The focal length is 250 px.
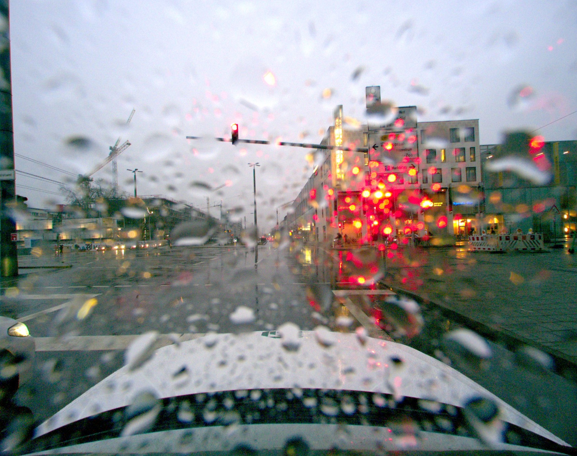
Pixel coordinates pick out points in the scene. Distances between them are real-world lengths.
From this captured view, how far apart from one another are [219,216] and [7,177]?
2912cm

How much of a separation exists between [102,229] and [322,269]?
58.3 meters

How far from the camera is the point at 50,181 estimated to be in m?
10.6

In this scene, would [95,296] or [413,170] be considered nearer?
[95,296]

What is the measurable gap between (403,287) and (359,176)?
5479 millimetres

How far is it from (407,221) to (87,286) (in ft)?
173

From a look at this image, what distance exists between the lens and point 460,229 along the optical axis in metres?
48.8

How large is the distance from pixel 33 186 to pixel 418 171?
1604cm

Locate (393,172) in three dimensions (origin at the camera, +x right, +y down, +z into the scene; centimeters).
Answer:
(438, -228, 1073)

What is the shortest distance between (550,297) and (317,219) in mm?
54828

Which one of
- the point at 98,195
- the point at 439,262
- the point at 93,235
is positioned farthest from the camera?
the point at 98,195

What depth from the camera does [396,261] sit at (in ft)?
42.9

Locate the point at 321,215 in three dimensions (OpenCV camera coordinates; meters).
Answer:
(7.19, -2.82, 56.44)

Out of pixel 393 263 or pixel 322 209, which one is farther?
pixel 322 209

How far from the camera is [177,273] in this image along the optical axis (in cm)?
999

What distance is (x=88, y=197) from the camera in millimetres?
72464

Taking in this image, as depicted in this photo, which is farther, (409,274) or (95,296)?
(409,274)

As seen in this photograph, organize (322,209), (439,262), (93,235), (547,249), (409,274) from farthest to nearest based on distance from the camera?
(93,235), (322,209), (547,249), (439,262), (409,274)

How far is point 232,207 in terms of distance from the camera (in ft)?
128

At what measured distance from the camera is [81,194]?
7276cm

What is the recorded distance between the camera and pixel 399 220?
51.7 meters

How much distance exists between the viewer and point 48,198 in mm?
10590

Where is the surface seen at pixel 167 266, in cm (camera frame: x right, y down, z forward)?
(-630, 197, 1275)
